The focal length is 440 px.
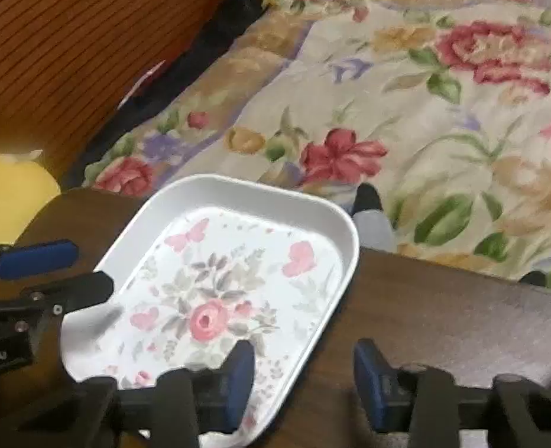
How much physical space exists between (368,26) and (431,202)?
21.57 inches

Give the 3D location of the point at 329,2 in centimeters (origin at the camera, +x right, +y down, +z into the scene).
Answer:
(12.4, -54.7, 98.0)

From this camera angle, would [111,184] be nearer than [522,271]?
No

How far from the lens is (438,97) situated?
681 mm

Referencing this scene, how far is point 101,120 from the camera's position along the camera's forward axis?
0.858 m

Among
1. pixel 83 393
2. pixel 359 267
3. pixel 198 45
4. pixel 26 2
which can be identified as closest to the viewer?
pixel 83 393

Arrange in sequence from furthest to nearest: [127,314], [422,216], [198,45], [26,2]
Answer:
[198,45]
[26,2]
[422,216]
[127,314]

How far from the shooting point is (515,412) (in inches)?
2.70

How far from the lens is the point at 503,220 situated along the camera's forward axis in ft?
1.658

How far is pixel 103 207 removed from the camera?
317 millimetres

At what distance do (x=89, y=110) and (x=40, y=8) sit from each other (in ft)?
0.799

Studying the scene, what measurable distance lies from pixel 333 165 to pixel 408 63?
0.994ft

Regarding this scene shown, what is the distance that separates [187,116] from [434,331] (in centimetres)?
68.3

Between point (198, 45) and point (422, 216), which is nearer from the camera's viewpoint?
point (422, 216)

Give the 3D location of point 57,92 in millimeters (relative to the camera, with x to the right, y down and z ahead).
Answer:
(-422, -256, 747)

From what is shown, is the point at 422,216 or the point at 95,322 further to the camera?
the point at 422,216

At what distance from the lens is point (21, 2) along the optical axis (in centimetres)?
62.1

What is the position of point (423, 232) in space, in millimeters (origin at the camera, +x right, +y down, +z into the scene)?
(185, 10, 531)

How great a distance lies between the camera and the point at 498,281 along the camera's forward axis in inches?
7.32

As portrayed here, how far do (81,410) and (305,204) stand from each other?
16.1cm

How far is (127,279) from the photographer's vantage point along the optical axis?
0.253 m

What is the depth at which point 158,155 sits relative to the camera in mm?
721

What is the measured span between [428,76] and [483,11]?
324 mm
